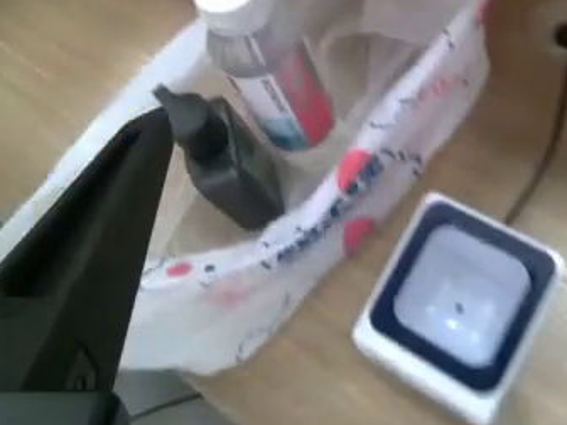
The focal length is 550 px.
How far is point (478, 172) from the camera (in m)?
0.40
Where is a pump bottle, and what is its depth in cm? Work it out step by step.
Pixel: (218, 162)
Endpoints: (189, 174), (245, 130)
Apparent size = √((245 − 189)² + (174 − 130)²) = 71 px
True size ≈ 4.8 cm
Distance from the camera = focal length × true size / apparent size = 550 × 4.8 / 71 = 37.2 cm
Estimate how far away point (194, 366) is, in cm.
35.6
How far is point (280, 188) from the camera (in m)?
0.42
